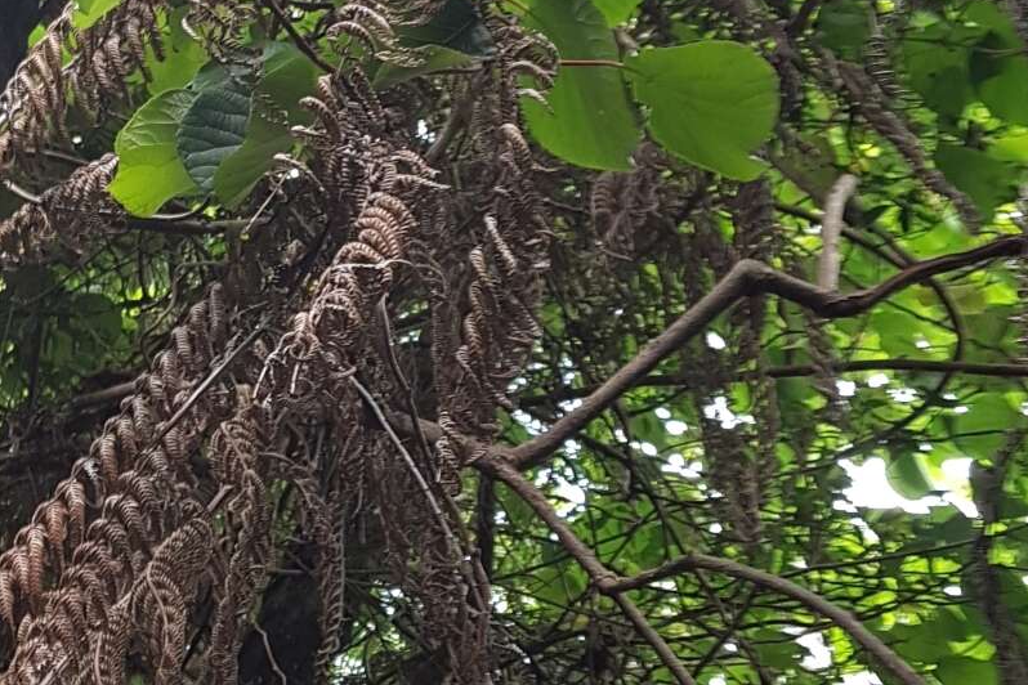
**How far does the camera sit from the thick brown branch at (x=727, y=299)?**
I'd say 89.9 cm.

